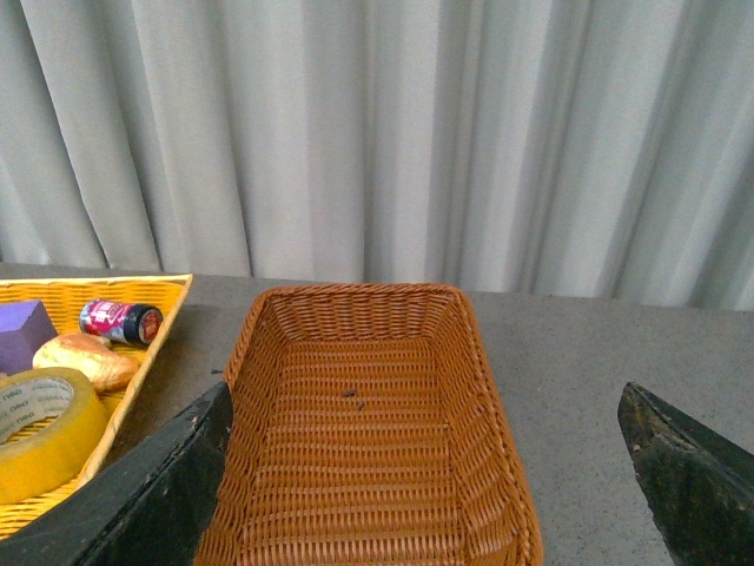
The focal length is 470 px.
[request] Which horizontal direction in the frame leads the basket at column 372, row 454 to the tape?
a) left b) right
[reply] a
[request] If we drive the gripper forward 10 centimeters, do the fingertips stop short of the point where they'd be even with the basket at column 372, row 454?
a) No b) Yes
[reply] b
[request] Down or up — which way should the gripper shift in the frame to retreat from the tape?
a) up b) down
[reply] a
